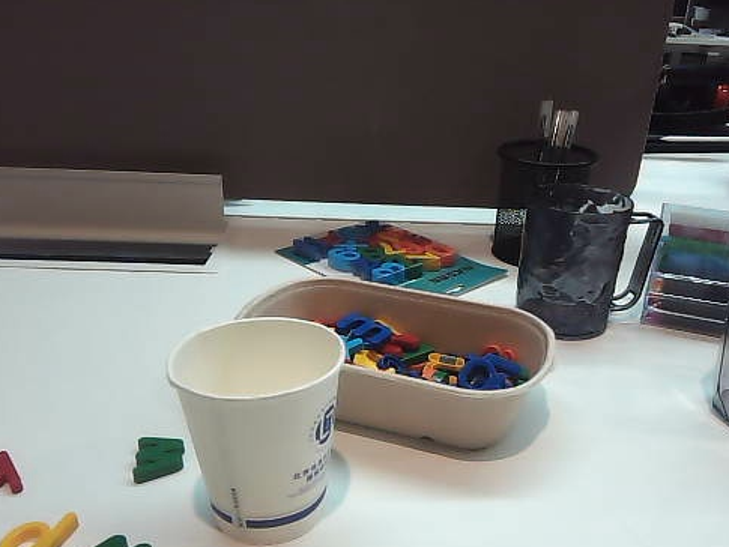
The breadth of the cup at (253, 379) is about 6.2 cm.
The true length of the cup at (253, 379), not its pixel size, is 10.1 cm.
